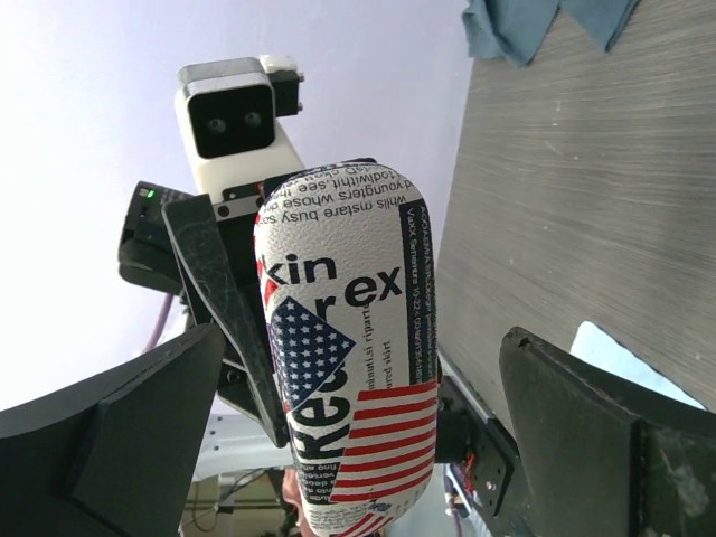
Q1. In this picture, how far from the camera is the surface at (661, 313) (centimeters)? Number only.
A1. 32.8

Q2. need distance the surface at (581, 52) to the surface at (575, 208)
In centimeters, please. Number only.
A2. 14.6

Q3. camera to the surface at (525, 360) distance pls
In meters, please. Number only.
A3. 0.124

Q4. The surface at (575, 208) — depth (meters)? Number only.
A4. 0.430

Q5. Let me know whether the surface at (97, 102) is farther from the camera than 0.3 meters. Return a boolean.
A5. true

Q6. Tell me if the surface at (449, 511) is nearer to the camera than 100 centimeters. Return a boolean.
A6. true

